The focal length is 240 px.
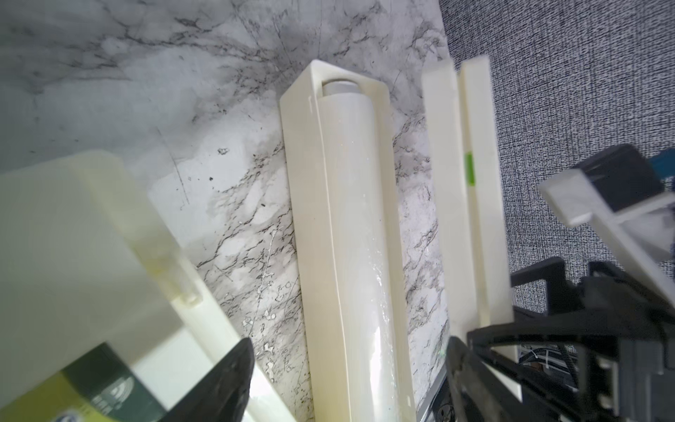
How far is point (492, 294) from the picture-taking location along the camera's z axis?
148mm

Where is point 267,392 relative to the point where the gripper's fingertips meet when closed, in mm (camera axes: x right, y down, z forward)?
(-45, 45, 40)

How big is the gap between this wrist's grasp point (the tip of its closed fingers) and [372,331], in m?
0.116

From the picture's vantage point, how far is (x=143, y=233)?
10.1cm

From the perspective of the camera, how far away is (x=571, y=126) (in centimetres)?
42.3

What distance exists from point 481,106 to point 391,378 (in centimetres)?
21.6

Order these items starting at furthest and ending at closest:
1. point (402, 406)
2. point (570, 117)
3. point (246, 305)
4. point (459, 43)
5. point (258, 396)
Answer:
point (459, 43), point (570, 117), point (402, 406), point (246, 305), point (258, 396)

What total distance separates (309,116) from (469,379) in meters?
0.175

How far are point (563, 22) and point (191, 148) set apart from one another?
1.835 feet

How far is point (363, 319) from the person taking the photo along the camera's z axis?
0.197 m

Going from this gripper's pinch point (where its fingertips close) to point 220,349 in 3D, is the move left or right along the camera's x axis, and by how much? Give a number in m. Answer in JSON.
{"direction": "left", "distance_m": 0.062}

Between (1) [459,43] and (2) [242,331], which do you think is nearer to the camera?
(2) [242,331]

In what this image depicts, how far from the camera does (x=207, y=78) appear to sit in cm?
18.5

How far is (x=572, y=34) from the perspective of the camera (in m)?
0.375

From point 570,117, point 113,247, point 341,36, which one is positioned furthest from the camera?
point 570,117

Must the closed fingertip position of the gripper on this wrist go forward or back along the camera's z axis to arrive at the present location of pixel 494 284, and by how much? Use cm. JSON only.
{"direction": "forward", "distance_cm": 5.2}

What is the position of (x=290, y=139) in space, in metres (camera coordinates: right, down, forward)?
(-0.048, -0.063, 0.210)

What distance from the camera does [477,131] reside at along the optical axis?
5.66 inches

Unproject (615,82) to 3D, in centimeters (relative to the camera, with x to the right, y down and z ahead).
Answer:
(42.2, -19.5, 36.8)

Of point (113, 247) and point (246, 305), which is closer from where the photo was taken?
point (113, 247)

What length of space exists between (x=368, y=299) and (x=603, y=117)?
50.5cm

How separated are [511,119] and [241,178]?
0.529 meters

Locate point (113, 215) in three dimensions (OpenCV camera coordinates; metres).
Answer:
(-0.092, 0.000, 0.094)

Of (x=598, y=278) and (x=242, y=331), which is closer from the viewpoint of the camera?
(x=598, y=278)

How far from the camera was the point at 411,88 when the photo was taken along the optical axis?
35.5 cm

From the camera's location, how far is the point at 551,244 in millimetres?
527

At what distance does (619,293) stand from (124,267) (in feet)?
0.755
